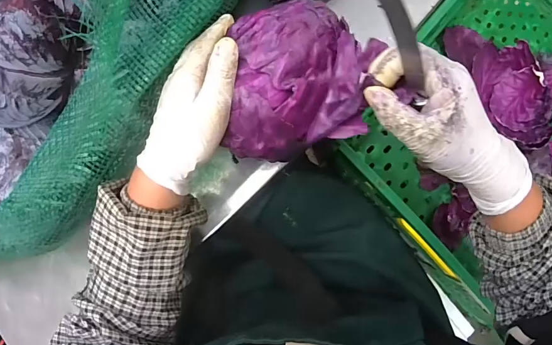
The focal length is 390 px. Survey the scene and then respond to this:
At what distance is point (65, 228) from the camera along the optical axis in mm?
335

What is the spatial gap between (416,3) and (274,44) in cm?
24.7

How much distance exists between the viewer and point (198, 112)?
0.273m

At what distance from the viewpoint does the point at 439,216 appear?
61.0 centimetres

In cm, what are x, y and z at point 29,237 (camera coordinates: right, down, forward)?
(-23.4, 7.2, 31.6)

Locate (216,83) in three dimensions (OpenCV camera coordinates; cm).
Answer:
(-4.2, -6.4, 27.0)

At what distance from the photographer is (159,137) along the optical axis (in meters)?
0.289

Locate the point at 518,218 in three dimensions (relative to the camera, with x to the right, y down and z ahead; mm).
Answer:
(190, 42, 255)

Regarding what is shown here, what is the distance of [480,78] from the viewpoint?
589mm

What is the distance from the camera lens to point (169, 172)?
0.923ft

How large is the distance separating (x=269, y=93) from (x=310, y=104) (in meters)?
0.035

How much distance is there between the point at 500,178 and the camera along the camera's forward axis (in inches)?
9.37

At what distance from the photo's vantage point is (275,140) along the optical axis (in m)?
0.297

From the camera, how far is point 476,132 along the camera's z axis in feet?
0.754
